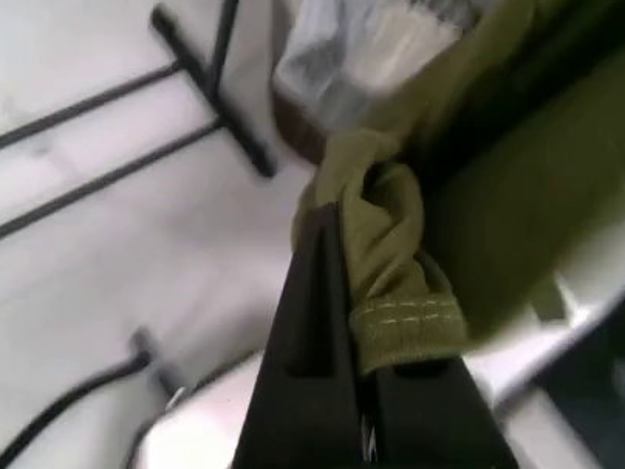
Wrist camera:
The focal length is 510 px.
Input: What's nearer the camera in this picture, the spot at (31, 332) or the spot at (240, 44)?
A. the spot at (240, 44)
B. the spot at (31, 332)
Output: B.
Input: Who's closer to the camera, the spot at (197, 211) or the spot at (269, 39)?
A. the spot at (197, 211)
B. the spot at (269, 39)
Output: A.
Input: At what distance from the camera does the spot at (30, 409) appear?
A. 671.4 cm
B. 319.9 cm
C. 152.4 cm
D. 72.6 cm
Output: D.
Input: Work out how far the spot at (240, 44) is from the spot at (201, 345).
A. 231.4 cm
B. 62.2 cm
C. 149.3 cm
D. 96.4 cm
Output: B.
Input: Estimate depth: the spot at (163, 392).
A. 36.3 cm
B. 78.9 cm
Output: B.
